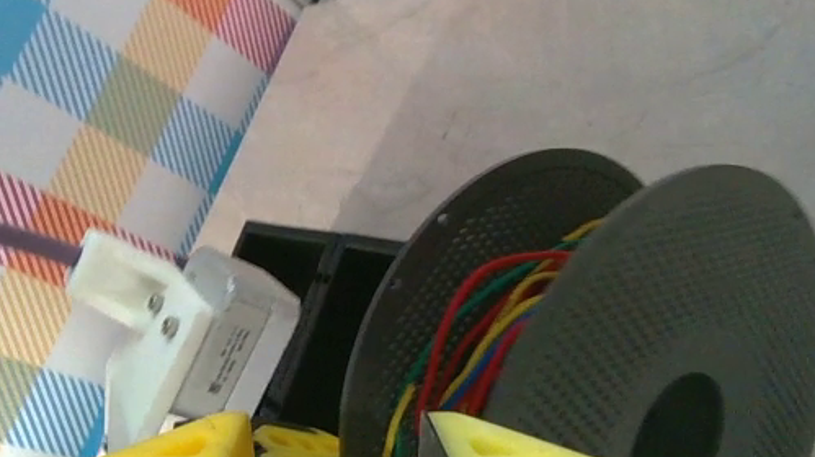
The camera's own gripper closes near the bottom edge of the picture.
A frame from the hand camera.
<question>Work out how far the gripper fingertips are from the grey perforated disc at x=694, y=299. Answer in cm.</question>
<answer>16.2 cm away.</answer>
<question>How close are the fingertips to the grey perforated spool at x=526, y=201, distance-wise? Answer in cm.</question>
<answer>The gap is 17.0 cm.</answer>
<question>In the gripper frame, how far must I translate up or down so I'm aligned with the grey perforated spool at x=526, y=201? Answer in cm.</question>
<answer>Go 3.4 cm down.</answer>
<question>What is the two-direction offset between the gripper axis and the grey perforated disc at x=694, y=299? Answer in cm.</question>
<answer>Go 11.7 cm right and 4.6 cm down.</answer>
